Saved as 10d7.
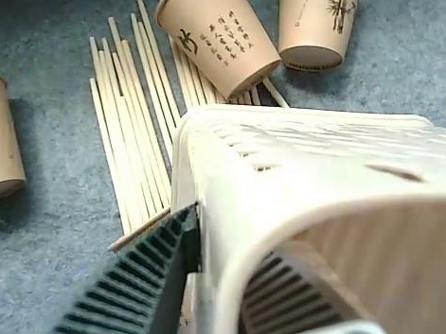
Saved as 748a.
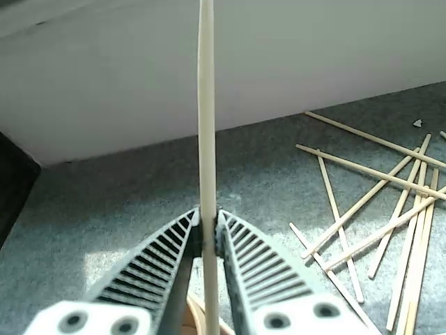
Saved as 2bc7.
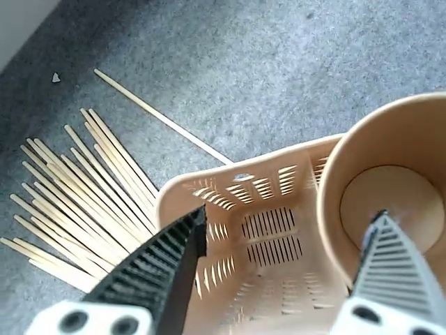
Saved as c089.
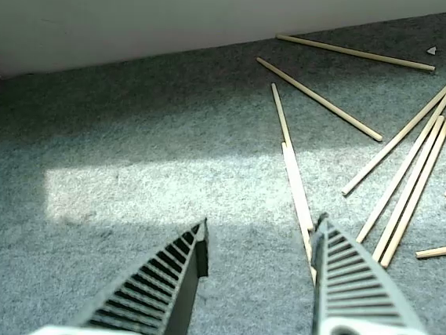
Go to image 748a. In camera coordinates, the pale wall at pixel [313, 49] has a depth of 40.0 cm.
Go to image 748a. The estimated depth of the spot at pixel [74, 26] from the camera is 38.2 cm.
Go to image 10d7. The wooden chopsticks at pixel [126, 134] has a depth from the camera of 36.9 cm.
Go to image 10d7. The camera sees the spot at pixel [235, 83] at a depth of 33.5 cm.
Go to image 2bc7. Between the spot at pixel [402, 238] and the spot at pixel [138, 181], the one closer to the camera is the spot at pixel [402, 238].
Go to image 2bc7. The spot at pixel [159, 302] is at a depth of 8.3 cm.
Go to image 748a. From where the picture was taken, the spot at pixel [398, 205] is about 33.1 cm away.
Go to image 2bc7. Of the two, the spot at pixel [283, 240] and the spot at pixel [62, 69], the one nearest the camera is the spot at pixel [283, 240].
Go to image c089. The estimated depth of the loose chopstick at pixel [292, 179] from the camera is 33.6 cm.
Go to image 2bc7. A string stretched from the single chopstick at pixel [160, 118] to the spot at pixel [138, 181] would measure 6.9 cm.
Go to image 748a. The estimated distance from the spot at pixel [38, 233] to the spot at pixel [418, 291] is 49.9 cm.
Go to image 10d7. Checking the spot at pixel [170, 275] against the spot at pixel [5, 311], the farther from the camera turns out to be the spot at pixel [5, 311].
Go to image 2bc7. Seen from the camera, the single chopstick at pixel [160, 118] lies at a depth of 32.7 cm.
